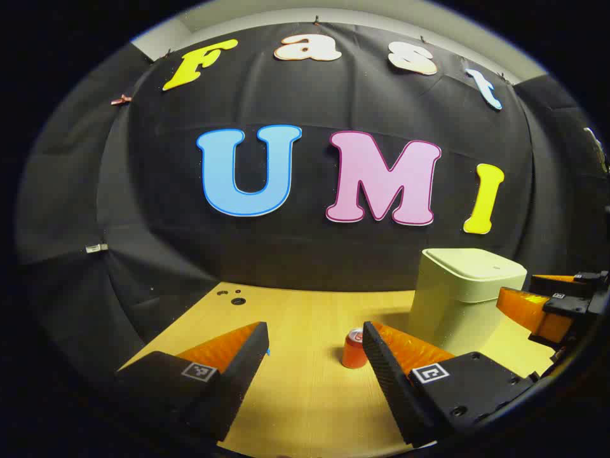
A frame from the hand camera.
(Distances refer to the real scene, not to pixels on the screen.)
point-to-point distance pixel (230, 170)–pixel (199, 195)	5.8 inches
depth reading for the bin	9.2 inches
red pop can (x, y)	(354, 351)
